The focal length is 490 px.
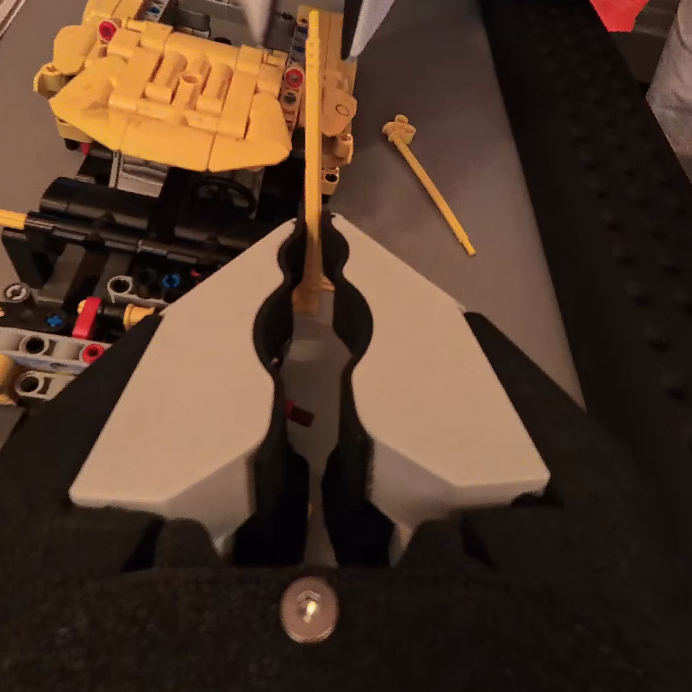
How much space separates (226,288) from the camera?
10.1 centimetres

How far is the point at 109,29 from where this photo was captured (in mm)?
148

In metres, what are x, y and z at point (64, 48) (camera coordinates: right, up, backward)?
(-0.100, 0.106, -0.154)

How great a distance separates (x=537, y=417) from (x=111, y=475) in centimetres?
6.2

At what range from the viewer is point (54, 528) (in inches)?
2.49

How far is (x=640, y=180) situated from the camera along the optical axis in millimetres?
263

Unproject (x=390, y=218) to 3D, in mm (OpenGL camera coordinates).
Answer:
(21, 63, -231)

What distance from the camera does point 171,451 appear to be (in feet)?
0.23

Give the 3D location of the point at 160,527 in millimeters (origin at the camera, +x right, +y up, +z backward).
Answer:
(-23, -22, -65)

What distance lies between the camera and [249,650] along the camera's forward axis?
52mm

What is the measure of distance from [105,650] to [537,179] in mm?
274

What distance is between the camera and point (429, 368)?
0.282 ft

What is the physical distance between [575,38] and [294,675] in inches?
16.13

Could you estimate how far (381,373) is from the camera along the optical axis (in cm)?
8.5

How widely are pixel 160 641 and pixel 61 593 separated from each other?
0.049 ft

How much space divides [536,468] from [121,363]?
0.07 meters

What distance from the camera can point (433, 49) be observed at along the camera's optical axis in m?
0.31
